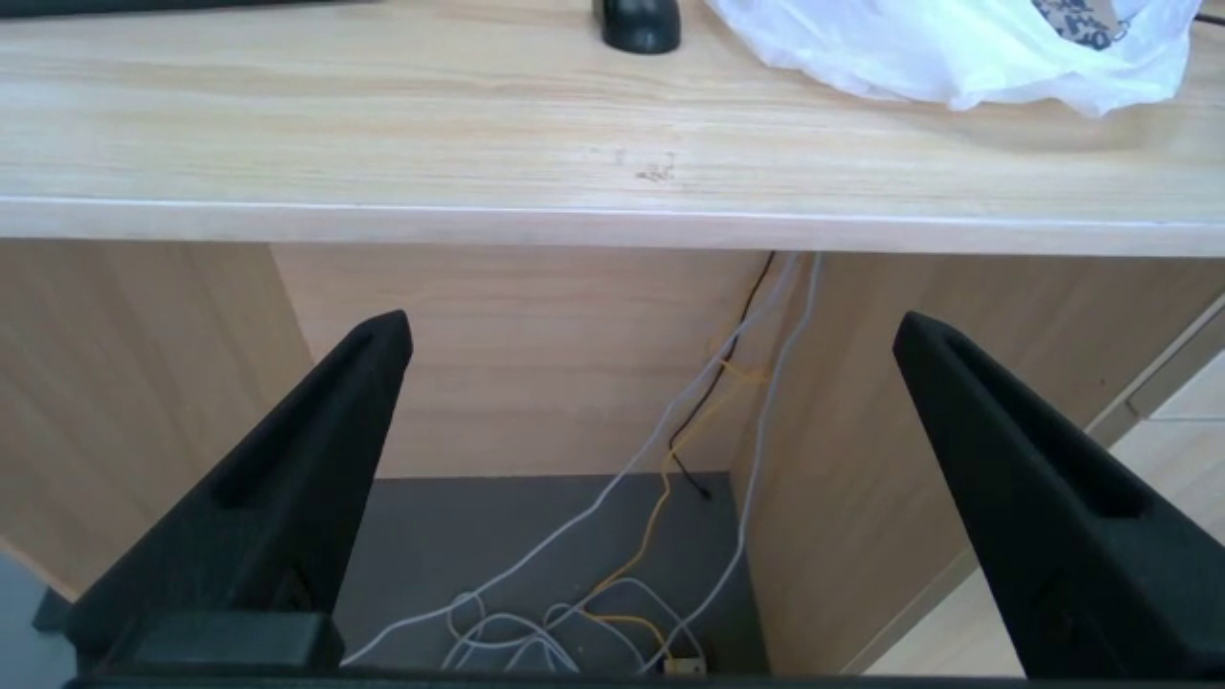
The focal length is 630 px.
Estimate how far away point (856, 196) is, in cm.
29.5
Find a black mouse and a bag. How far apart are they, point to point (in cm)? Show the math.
Black mouse: at (644, 35), depth ≈ 38.5 cm
Bag: at (959, 54), depth ≈ 33.1 cm
Gap in the image plane ≈ 17.0 cm
Depth gap = 38.5 − 33.1 = 5.4 cm
Straight-line distance = √(gap in the image plane² + depth gap²) = √(17.0² + 5.4²) = 17.8 cm
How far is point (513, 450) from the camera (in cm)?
119.9
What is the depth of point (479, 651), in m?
1.059
